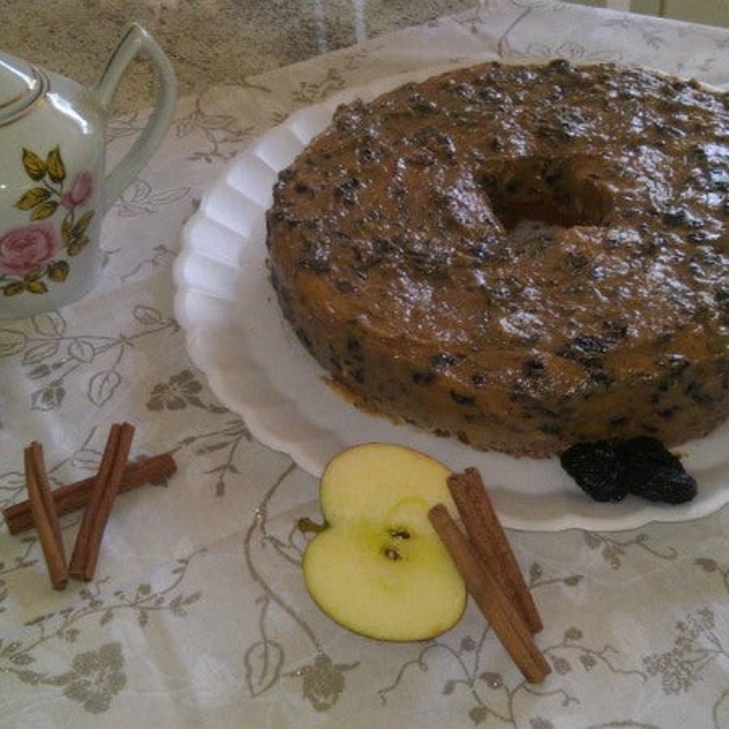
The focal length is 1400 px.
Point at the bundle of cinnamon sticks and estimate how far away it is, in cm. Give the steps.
Location: (491, 571)
Edges: (451, 475), (538, 682)
Apparent size = sqrt((538 - 451)^2 + (682 - 475)^2) = 225 px
Actual size: about 8.2 cm
Distance = focal length * actual size / apparent size = 1400 * 8.2 / 225 = 51.0 cm
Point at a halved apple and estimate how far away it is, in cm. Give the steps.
Location: (384, 545)
Edges: (370, 444), (397, 639)
Apparent size = sqrt((397 - 370)^2 + (639 - 444)^2) = 197 px
Actual size: about 7.2 cm
Distance = focal length * actual size / apparent size = 1400 * 7.2 / 197 = 51.2 cm
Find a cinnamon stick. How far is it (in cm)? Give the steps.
Location: (491, 598)
Edges: (433, 507), (541, 679)
Apparent size = sqrt((541 - 433)^2 + (679 - 507)^2) = 203 px
Actual size: about 7.2 cm
Distance = focal length * actual size / apparent size = 1400 * 7.2 / 203 = 49.7 cm
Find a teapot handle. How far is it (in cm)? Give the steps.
Location: (156, 117)
Edges: (107, 208), (144, 29)
Apparent size = sqrt((144 - 107)^2 + (208 - 29)^2) = 183 px
Actual size: about 8.5 cm
Distance = focal length * actual size / apparent size = 1400 * 8.5 / 183 = 65.0 cm
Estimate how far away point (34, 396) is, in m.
0.614
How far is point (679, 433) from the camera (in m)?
0.558
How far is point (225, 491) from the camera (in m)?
0.567
